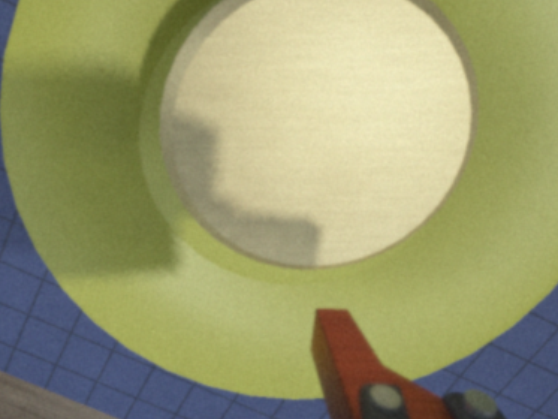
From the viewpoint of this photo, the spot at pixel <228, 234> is 5 inches away.
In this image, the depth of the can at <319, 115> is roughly 5 inches.
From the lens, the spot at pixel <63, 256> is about 6 inches away.
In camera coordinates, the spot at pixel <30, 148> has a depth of 5 inches.
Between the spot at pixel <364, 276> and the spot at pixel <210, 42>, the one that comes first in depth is the spot at pixel <210, 42>.
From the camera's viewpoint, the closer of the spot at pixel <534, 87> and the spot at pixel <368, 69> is the spot at pixel <368, 69>.
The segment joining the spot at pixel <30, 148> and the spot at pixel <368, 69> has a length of 4 inches.
